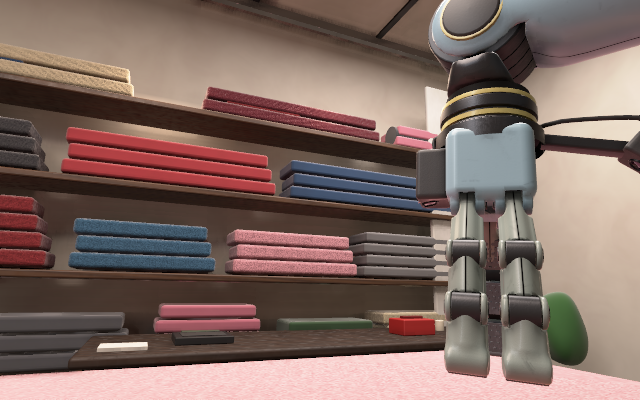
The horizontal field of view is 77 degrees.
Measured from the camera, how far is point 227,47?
10.049 ft

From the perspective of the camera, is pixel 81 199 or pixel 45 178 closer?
pixel 45 178

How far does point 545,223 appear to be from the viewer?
3.33 m

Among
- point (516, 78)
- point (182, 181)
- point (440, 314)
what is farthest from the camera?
point (440, 314)

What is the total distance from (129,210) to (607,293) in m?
3.33

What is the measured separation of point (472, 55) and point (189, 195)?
2290 millimetres

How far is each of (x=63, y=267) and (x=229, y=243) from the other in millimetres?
966

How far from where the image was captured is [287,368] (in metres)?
1.19

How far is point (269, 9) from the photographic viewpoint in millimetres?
3063

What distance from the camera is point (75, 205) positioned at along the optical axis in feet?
8.04

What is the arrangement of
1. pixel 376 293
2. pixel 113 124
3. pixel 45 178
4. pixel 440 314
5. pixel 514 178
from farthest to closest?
pixel 376 293 → pixel 440 314 → pixel 113 124 → pixel 45 178 → pixel 514 178

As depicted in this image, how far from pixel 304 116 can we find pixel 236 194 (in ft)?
2.53

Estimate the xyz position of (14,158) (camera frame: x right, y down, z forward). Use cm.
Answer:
(-156.9, -21.3, 205.0)

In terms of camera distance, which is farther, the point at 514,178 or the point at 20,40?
the point at 20,40

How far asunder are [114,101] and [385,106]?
86.43 inches

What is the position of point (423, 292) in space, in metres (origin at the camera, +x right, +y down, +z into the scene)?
(0.868, 0.776, 3.347)

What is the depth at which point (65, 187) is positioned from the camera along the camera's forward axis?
2.24m

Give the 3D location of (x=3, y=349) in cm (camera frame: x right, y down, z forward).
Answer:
(-149.5, 70.6, 188.5)

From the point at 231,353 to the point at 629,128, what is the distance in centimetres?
302.2

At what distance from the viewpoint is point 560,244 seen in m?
3.19

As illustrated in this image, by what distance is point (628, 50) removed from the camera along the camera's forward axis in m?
2.87

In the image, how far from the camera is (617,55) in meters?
2.94
